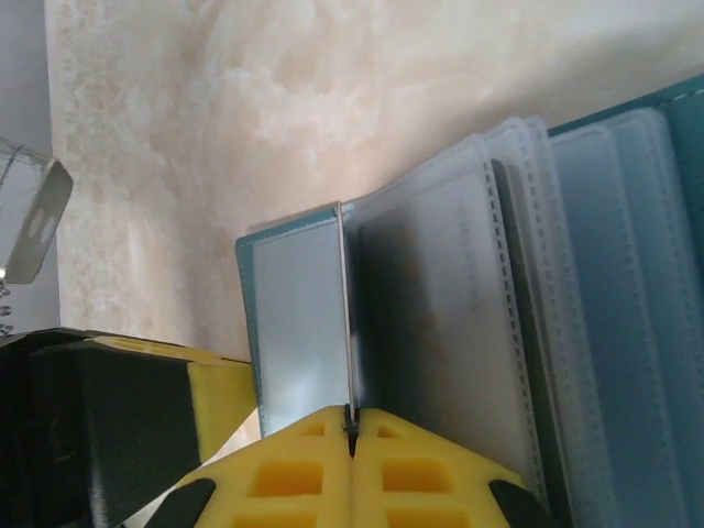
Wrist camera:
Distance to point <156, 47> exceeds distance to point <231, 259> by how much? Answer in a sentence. Measured from the camera, point <156, 47> sits behind point <231, 259> by 4.1 cm.
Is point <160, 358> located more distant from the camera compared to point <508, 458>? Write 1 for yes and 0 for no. 1
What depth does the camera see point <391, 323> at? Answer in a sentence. Point <391, 323> sits 11.1 cm from the camera.
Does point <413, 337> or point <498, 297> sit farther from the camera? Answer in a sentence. Of point <413, 337> and point <498, 297>, the more distant from the viewpoint is point <413, 337>.
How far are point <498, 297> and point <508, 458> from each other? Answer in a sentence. Measured in 3D, the distance from point <498, 297> to point <508, 458> is 3.0 cm.
